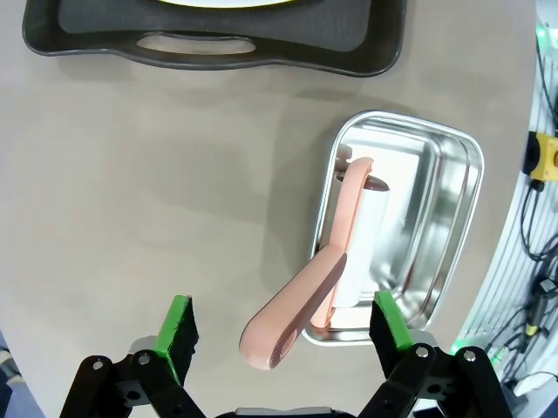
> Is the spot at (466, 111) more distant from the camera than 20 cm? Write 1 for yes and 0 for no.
1
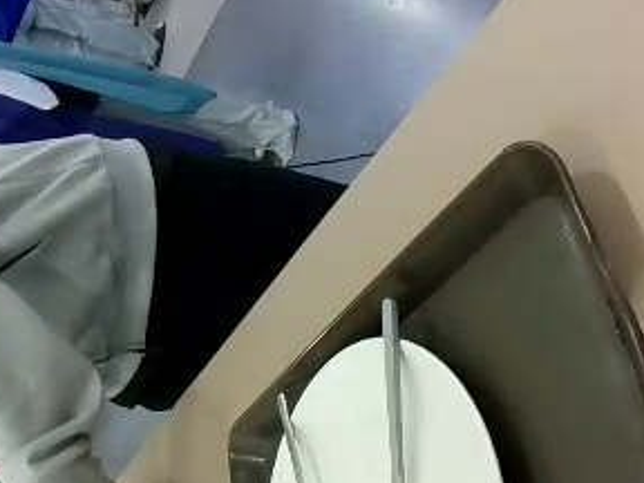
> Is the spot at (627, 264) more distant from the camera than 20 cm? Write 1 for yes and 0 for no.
1
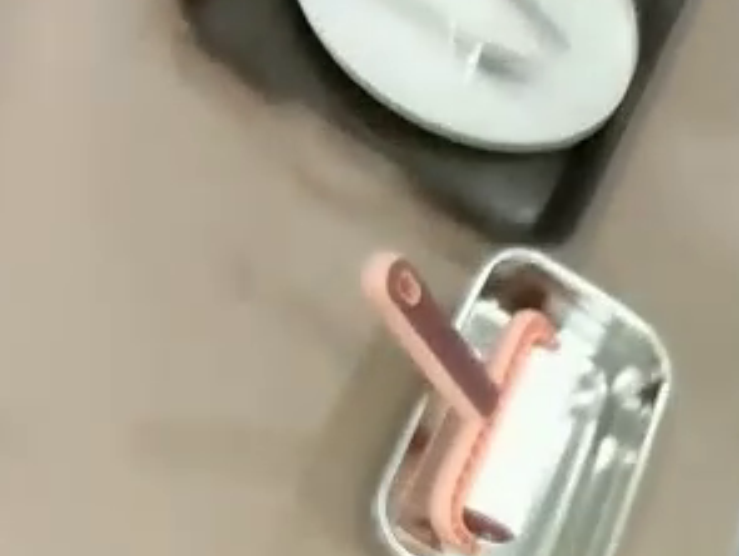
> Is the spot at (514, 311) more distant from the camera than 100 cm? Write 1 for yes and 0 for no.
0
